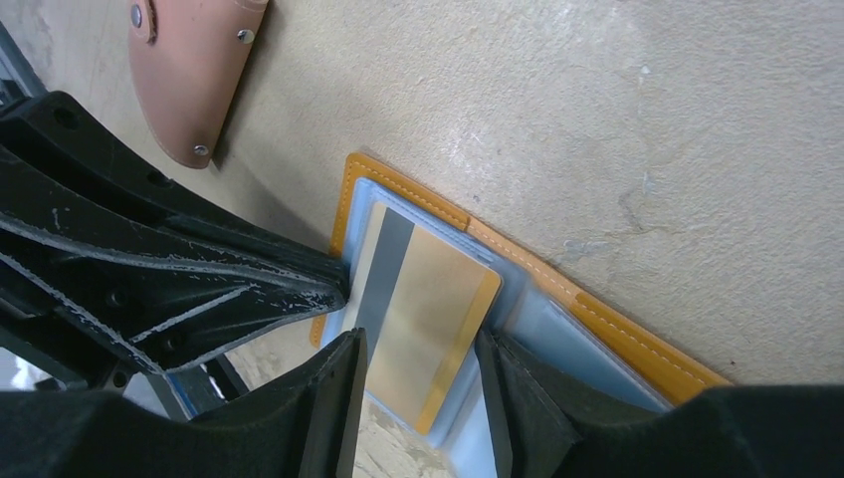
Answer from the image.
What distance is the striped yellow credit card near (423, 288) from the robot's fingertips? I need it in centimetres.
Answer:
around 2.4 centimetres
